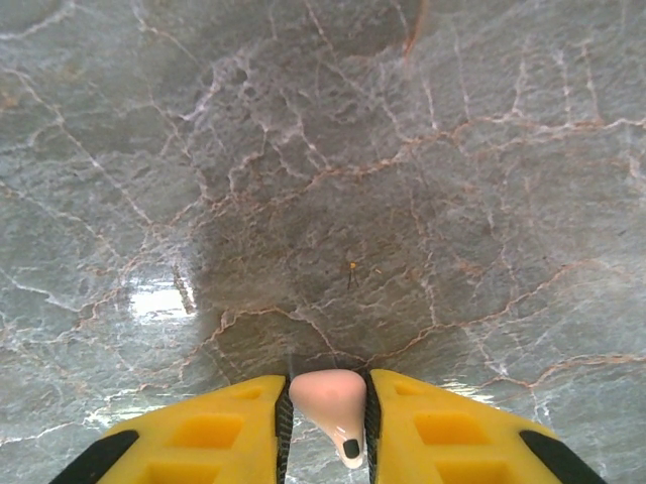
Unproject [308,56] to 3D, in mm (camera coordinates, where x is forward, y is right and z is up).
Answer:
(62, -3, 29)

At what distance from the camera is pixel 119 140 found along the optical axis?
0.220 ft

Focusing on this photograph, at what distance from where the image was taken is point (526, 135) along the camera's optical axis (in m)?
0.068

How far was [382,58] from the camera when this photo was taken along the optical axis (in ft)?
0.206

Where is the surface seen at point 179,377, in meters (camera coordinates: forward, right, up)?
(0.089, -0.034, -0.032)

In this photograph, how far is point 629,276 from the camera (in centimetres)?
8.1

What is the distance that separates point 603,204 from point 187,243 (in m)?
0.080

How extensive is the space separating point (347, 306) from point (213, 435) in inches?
1.38

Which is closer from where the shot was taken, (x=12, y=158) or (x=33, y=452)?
(x=12, y=158)

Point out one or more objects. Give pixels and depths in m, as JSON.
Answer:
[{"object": "pink earbud", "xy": [328, 396], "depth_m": 0.086}]

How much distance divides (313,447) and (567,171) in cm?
8.6

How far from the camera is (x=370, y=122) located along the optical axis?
0.219ft

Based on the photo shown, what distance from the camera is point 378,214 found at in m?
0.074

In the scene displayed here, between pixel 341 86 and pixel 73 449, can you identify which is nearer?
pixel 341 86

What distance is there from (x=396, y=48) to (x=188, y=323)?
0.066m

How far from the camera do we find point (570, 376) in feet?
0.303

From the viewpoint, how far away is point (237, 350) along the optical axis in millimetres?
87
